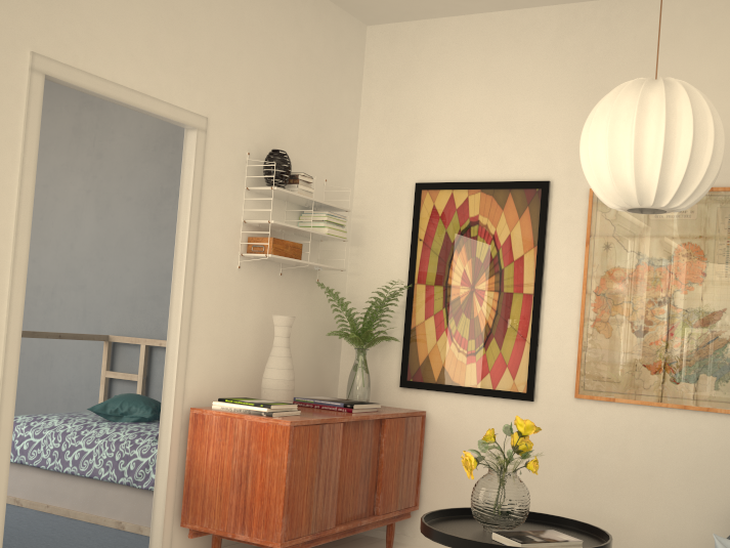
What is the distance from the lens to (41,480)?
5067 millimetres

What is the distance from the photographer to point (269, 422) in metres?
3.84

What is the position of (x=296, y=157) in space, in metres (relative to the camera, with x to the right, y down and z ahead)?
(-0.36, -0.61, 4.77)

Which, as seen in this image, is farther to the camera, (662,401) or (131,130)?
(131,130)

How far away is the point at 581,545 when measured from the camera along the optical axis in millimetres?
3425

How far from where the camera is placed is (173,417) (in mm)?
4024

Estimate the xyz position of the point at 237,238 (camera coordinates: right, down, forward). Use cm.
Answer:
(-61, -17, 438)

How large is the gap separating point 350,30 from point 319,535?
2793 millimetres

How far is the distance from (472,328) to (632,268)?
891mm

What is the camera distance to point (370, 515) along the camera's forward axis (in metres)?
4.45

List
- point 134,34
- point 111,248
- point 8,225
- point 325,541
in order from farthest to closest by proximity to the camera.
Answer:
1. point 111,248
2. point 325,541
3. point 134,34
4. point 8,225

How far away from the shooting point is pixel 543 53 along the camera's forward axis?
476 centimetres

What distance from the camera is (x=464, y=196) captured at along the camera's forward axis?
489 cm

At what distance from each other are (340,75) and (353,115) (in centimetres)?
25

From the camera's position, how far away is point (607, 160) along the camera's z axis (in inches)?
131

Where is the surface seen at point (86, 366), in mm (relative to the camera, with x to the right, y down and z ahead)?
(-1892, 629, 6236)

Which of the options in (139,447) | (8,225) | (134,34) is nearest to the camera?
(8,225)

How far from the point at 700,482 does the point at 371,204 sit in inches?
91.0

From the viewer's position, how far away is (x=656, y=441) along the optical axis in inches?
168

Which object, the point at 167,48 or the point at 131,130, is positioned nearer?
the point at 167,48

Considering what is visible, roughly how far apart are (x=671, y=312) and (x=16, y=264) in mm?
2881

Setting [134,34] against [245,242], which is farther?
[245,242]

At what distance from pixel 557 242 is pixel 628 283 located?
1.40 feet
